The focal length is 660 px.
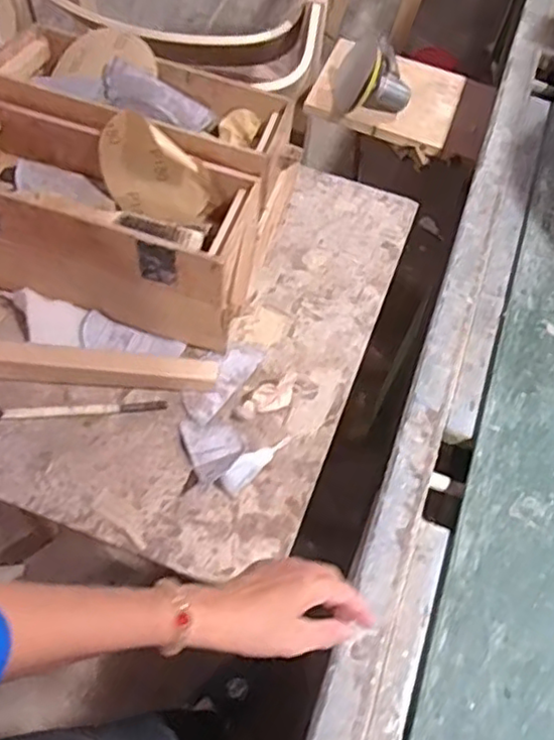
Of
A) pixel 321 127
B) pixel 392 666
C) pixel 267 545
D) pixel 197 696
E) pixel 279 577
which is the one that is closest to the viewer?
pixel 279 577

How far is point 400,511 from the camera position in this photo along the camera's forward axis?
2.175ft

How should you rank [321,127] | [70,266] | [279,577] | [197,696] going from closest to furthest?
1. [279,577]
2. [70,266]
3. [197,696]
4. [321,127]

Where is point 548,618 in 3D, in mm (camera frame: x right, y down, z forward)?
(256, 234, 618)

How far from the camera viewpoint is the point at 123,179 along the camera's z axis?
0.703m

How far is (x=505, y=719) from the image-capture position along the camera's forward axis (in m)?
0.574

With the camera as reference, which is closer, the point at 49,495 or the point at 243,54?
the point at 49,495

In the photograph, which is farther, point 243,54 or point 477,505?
point 243,54

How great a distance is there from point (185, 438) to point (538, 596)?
1.259ft

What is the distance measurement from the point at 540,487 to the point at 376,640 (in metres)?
0.234

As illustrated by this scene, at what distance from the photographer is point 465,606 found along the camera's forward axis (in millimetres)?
619

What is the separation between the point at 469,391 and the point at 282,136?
13.55 inches

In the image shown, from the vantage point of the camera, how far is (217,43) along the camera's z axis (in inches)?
42.62

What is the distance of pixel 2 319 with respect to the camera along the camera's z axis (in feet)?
2.529

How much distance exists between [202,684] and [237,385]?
62.4 cm

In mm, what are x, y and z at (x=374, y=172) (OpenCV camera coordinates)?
(257, -520, 1749)

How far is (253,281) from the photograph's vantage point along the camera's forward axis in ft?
2.690

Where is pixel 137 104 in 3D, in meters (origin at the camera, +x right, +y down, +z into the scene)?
(-0.148, -0.282, 0.709)

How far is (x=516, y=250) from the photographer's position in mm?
835

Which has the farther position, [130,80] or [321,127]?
[321,127]

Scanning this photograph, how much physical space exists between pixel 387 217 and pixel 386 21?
1.492m

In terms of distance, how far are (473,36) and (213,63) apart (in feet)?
4.972

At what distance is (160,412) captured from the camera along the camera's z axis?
28.55 inches
